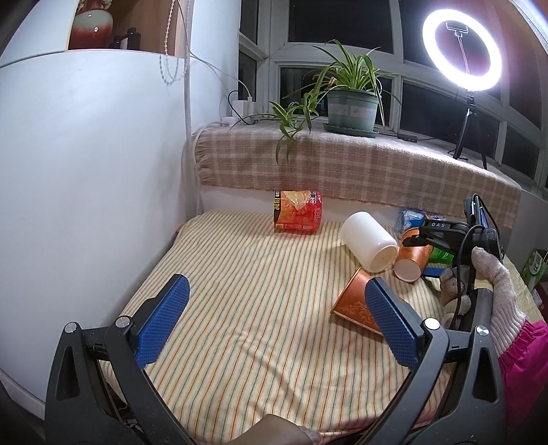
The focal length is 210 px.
Find the depth of the spot at pixel column 147, row 212. Answer in inches.
14.9 inches

Which of these is closer to the viewer: the spot at pixel column 419, row 281 or the spot at pixel column 292, row 347?
the spot at pixel column 292, row 347

camera to the spot at pixel column 339, row 260 distance pls
Answer in inches.
14.5 inches

Check which of the spot at pixel column 132, row 134 and the spot at pixel column 338, row 303 is farther from the camera.
the spot at pixel column 132, row 134

How far is the spot at pixel column 419, row 281 to the spot at pixel column 132, row 134? Answer in inches.
22.8 inches

From where this photo was taken, how far away is the spot at pixel column 402, row 75? Answer in inches.
30.8 inches

distance from the spot at pixel column 292, row 347 to the spot at pixel column 147, row 212? Answer in inches.
14.2 inches

